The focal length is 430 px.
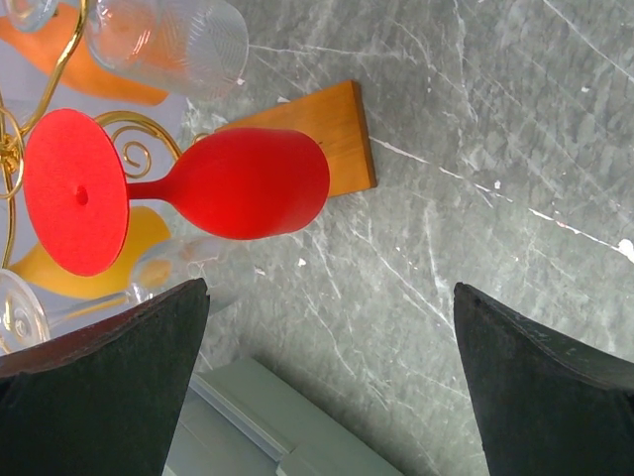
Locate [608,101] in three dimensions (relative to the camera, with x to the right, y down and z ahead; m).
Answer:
(0.256, -0.120, 0.356)

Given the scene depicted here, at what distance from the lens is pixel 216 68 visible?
27.7cm

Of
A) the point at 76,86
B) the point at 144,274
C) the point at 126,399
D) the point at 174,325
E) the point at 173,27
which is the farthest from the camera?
the point at 76,86

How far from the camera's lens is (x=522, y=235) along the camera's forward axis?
0.409m

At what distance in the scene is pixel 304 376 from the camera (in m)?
0.583

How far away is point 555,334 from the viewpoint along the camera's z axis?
91 millimetres

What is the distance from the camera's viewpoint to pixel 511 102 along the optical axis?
0.399 metres

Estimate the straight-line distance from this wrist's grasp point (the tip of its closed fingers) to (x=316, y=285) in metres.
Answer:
0.405

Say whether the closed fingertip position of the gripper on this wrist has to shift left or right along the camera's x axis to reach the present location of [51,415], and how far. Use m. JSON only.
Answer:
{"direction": "left", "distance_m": 0.049}

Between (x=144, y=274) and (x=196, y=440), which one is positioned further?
(x=196, y=440)

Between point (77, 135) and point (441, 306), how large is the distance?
384 mm

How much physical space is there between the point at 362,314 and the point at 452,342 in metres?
0.113

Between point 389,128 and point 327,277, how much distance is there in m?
0.196

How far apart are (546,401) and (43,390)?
88 millimetres

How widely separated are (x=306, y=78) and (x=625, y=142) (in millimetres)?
343

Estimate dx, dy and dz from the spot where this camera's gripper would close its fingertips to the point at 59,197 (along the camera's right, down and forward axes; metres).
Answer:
(-0.125, -0.037, 0.060)

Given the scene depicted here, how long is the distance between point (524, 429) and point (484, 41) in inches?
16.15

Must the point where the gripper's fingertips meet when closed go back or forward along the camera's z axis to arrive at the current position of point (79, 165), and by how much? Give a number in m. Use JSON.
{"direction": "forward", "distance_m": 0.049}

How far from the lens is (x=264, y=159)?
27.8 cm

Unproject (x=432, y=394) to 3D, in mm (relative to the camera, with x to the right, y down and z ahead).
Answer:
(134, 180, 484)

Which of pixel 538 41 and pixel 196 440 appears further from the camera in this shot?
pixel 196 440

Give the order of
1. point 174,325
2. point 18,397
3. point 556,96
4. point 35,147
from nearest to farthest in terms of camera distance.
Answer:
point 18,397, point 174,325, point 35,147, point 556,96

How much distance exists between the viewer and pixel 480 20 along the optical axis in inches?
15.90

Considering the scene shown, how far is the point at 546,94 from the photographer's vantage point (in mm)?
381

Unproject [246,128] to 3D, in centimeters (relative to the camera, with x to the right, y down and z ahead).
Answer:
(-4.8, -7.5, 29.7)

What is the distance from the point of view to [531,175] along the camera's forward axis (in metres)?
0.398

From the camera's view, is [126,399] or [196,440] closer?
[126,399]
